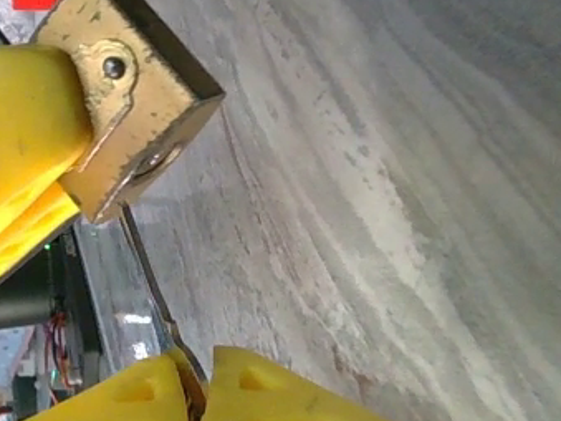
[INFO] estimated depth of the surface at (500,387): 7.9 cm
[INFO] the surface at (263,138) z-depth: 13.1 cm
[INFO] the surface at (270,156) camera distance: 12.9 cm
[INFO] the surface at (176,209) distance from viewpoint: 19.6 cm
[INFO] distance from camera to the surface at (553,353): 7.2 cm
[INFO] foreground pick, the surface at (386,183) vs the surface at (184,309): the surface at (386,183)
